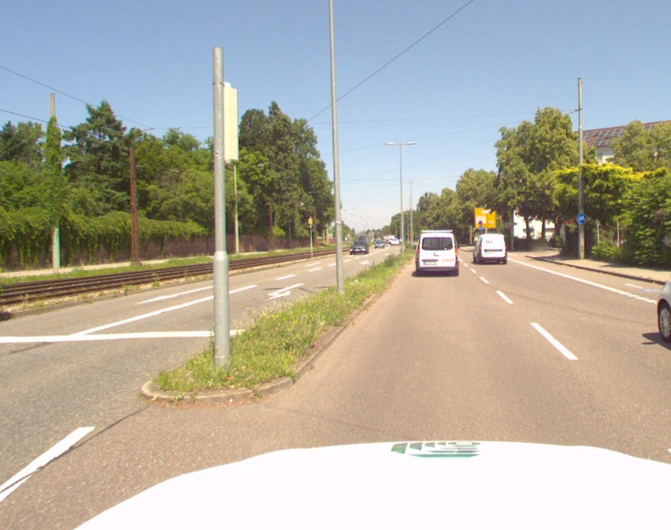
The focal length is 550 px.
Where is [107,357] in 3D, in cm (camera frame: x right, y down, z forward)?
(-301, 123, 829)

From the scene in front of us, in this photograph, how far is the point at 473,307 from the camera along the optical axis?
11.7 metres

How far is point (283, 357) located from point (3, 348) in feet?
17.4

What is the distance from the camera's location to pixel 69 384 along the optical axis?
6.84 m

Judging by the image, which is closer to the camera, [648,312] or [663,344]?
[663,344]

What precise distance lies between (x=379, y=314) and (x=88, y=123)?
71.4m

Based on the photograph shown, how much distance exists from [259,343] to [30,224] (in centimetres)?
3094

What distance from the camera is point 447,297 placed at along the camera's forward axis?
14.2 meters

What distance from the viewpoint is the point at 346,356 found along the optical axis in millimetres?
7437

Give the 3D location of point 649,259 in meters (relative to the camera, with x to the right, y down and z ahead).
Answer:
(13.91, -0.18, 22.25)

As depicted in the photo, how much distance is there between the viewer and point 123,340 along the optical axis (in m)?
9.65

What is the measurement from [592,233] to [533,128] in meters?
30.9

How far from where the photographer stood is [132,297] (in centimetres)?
1826

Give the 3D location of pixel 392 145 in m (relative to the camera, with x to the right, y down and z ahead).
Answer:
(4.63, -9.00, 41.23)

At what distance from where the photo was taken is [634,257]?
23.3 m

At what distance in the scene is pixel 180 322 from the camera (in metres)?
11.5

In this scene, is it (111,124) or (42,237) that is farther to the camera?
(111,124)

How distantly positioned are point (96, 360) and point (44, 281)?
20.7 meters

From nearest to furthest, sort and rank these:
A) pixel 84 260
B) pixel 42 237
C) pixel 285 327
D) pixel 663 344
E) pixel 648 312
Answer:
pixel 663 344 → pixel 285 327 → pixel 648 312 → pixel 42 237 → pixel 84 260

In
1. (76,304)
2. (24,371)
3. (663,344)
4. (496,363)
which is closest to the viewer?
(496,363)

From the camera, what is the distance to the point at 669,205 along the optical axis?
67.6 feet

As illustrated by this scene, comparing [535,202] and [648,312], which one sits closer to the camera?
[648,312]

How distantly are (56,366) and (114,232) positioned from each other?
36.4m
